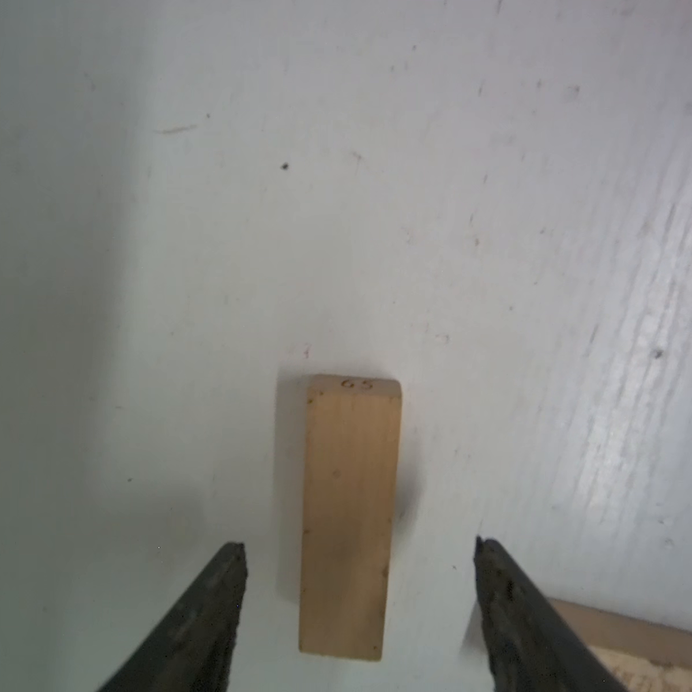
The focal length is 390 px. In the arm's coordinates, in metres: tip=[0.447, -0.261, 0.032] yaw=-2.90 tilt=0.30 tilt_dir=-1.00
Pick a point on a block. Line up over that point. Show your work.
Block: at (352, 445)
Where the gripper would land: (369, 534)
Error right in the image ≈ -0.004 m
Error up in the image ≈ 0.025 m
Image right, in the arm's axes = (cos(yaw), sin(yaw)) = (cos(-2.90), sin(-2.90)) = (-0.971, -0.239)
Image up, in the arm's axes = (-sin(yaw), cos(yaw)) = (0.239, -0.971)
Move = error right × image right + error up × image up = -0.004 × (-0.971, -0.239) + 0.025 × (0.239, -0.971) = (0.010, -0.023) m
Target = tip + move = (0.447, -0.261) + (0.010, -0.023) = (0.457, -0.284) m
Length of the move = √(0.010² + (-0.023)²) = 0.025 m
Lined up already (within 0.02 m)? 0.025 ≥ 0.02, so no
